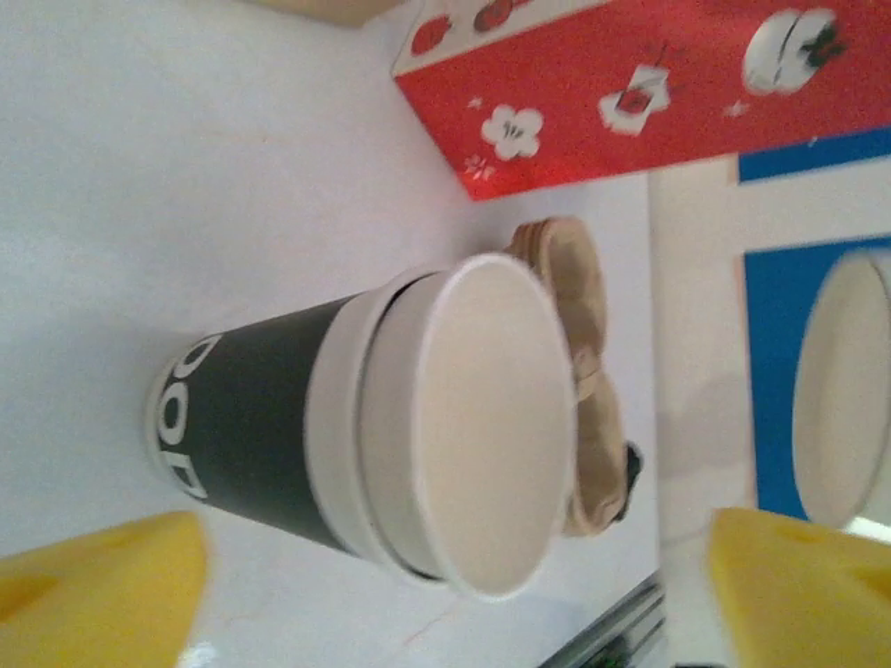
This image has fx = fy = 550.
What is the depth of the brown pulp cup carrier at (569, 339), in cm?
37.7
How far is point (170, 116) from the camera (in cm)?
20.2
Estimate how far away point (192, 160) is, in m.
0.209
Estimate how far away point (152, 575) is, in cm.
8.0
